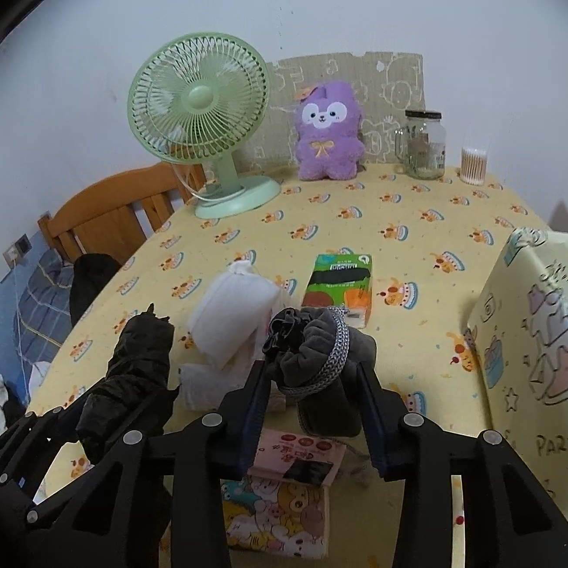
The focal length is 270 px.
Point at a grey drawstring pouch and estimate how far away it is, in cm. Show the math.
Pixel: (312, 351)
Edge pixels: (265, 372), (356, 372)
Size in the image = 356 - 265 = 91 px
Real size ≈ 3.7 cm
Depth = focal length · real size / size in the image = 270 · 3.7 / 91 = 11.0 cm
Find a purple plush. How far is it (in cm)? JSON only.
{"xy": [329, 148], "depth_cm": 44.9}
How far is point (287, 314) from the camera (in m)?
0.115
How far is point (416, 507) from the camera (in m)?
0.044
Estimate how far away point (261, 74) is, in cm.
28.9
